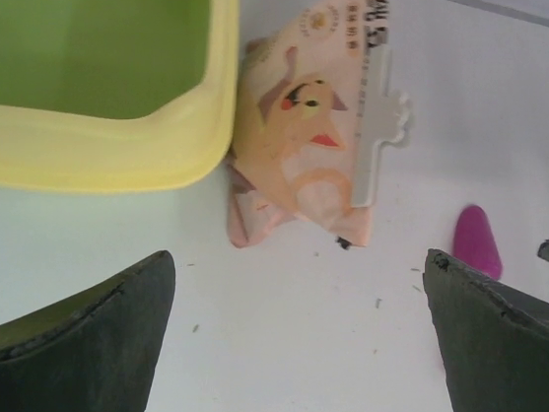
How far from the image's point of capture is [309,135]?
0.380 metres

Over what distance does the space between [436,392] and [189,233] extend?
335mm

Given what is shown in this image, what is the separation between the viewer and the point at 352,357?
0.461m

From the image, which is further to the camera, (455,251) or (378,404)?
(455,251)

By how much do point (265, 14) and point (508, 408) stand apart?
54.6cm

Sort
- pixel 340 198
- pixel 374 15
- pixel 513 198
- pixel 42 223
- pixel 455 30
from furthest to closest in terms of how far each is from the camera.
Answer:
pixel 455 30
pixel 513 198
pixel 42 223
pixel 374 15
pixel 340 198

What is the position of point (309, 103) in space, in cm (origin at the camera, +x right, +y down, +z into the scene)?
(3.4, -9.6, 39.3)

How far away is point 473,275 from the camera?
11.1cm

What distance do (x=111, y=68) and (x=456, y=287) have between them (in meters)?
0.451

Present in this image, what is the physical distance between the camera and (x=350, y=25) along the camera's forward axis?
388 millimetres

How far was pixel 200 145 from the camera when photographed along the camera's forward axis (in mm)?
361

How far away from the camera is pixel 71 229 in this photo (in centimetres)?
41.5

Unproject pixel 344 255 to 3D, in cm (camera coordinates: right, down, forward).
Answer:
(8.2, 5.8, 48.9)

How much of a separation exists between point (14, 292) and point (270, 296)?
23.6 cm

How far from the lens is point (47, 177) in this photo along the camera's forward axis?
0.336 metres

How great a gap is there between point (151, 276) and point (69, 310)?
35 millimetres

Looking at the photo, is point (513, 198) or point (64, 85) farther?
point (513, 198)

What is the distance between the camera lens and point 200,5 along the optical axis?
1.648 ft

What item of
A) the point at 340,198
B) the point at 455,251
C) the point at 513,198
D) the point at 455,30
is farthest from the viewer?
the point at 455,30

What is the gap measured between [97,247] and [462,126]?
1.640 feet

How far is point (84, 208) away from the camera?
16.67 inches

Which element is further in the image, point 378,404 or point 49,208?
point 378,404

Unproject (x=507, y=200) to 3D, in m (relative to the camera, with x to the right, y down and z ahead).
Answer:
(0.332, -0.008, 0.581)
